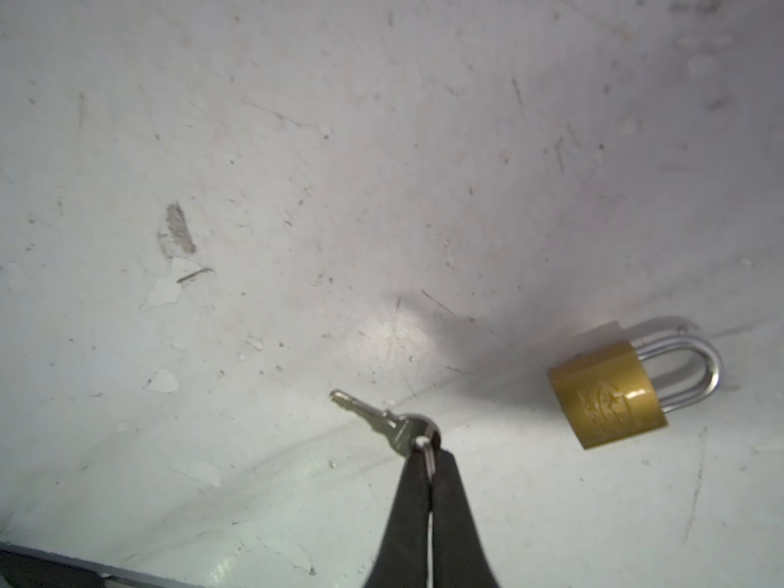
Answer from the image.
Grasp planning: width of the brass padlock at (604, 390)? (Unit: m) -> 0.024 m
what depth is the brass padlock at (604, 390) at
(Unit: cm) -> 9.4 cm
